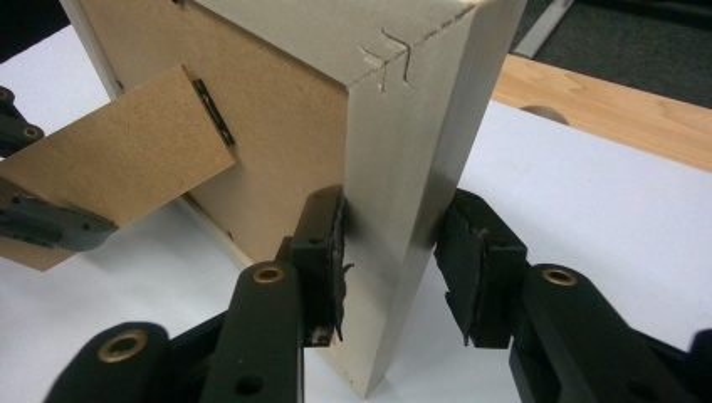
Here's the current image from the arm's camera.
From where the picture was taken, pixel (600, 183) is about 26.2 centimeters away.
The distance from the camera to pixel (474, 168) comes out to 28.0 centimeters.
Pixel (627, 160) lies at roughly 27.2 centimeters from the camera.
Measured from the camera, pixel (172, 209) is 28.5 centimeters away.
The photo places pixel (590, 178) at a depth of 26.6 centimeters.
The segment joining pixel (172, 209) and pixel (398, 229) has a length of 25.0 centimeters.
